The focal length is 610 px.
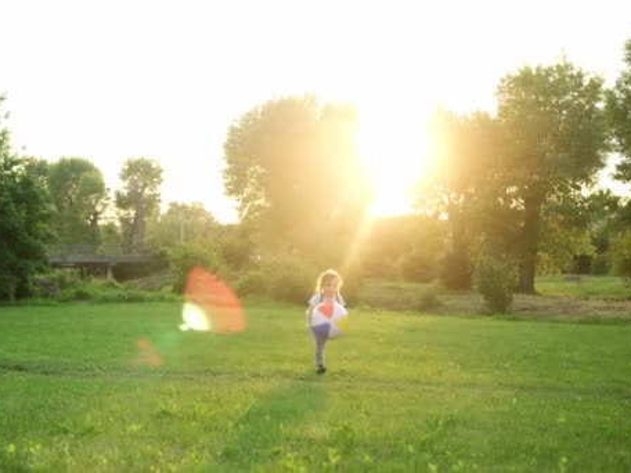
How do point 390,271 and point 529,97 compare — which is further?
point 390,271

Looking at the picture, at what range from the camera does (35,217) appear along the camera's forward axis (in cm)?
3985

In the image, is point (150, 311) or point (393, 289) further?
point (393, 289)

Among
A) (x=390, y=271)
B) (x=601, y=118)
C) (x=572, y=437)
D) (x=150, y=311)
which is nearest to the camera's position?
(x=572, y=437)

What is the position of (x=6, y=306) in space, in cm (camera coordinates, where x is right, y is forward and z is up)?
(-1833, 3554, -414)

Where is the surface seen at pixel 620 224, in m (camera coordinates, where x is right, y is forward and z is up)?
(19.91, 40.63, 0.77)

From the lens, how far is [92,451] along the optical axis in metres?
7.34

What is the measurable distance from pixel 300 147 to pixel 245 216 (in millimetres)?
9712

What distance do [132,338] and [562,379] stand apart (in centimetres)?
1325

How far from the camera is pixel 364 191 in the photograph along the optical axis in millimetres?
61125

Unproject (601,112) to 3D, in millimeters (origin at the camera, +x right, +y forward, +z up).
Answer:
(20350, 44304, 8832)

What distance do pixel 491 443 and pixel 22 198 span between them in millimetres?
38011

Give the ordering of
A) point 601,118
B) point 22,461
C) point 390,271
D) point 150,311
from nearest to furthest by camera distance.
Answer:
point 22,461, point 150,311, point 601,118, point 390,271

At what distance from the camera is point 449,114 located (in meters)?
51.1

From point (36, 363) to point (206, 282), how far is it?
29713mm

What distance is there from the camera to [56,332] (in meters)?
21.2

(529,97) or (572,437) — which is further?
(529,97)

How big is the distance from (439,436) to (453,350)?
10.0 metres

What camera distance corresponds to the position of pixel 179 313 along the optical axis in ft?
102

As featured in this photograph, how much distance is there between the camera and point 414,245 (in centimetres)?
6222

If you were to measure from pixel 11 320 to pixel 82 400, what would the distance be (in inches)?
715

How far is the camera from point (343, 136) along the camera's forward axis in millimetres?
63493

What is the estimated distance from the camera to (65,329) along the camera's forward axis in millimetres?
22086
